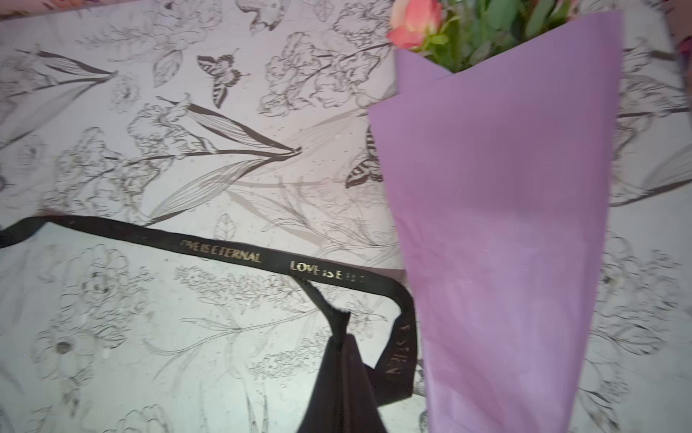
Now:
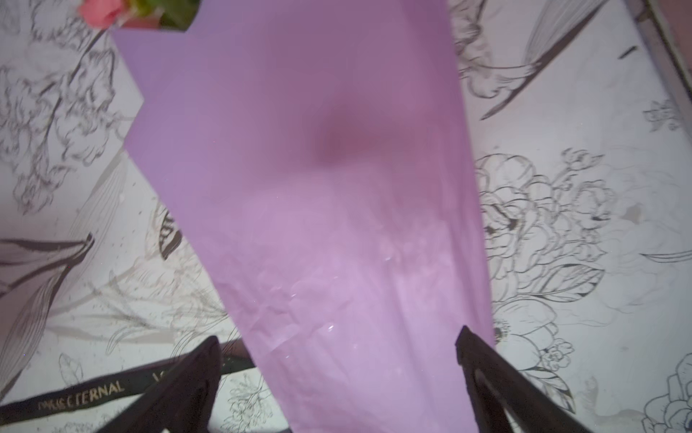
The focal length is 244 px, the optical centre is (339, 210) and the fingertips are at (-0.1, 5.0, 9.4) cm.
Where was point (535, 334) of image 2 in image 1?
[603, 366]
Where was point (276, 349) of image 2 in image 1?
[424, 277]
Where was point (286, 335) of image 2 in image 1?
[434, 271]
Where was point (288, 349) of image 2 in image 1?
[432, 282]
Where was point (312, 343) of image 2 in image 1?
[450, 286]
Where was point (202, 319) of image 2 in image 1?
[352, 240]
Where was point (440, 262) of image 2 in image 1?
[567, 286]
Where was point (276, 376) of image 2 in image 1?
[421, 296]
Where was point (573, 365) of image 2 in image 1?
[626, 404]
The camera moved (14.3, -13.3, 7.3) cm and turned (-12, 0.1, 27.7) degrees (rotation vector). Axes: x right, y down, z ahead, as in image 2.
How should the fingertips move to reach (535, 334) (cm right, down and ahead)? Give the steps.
In image 1: (603, 366)
Lens distortion: small
Without the rotation = (603, 366) rotated by (12, -0.1, -27.7) degrees = (617, 176)
Disparity in y = 176 - 334 = -158 px
Pixels from centre = 176 - 210 = -34 px
Depth = (focal length * move down - pixels from centre * move ahead) / disparity = (244 * (-13.3) - (-34) * 7.3) / (-158) = (-3245.2 - (-248.2)) / (-158) = -2997 / (-158) = 19.0 cm
Right of the camera ~ 15.3 cm
Down from the camera ~ 9.0 cm
From the fingertips = (right, down, depth) - fingertips = (15.3, 9.0, 19.0) - (-0.1, 5.0, 9.4) = (15.4, 4.0, 9.6) cm
Would closing now pinch that exact spot? no
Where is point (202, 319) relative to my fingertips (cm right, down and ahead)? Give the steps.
In image 1: (352, 240)
Lens distortion: small
Without the rotation = (352, 240) rotated by (12, -0.1, -27.7) degrees = (352, 181)
Disparity in x = 352 - 202 = 150 px
Pixels from centre = 352 - 339 = 13 px
Depth = (focal length * move right - pixels from centre * move ahead) / disparity = (244 * 14.3 - 13 * 7.3) / 150 = (3489.2 - 94.9) / 150 = 3394.3 / 150 = 22.6 cm
Right of the camera ~ -12.7 cm
Down from the camera ~ 9.5 cm
From the fingertips = (right, down, depth) - fingertips = (-12.7, 9.5, 22.6) - (-0.1, 5.0, 9.4) = (-12.6, 4.5, 13.2) cm
Would closing now pinch that exact spot? no
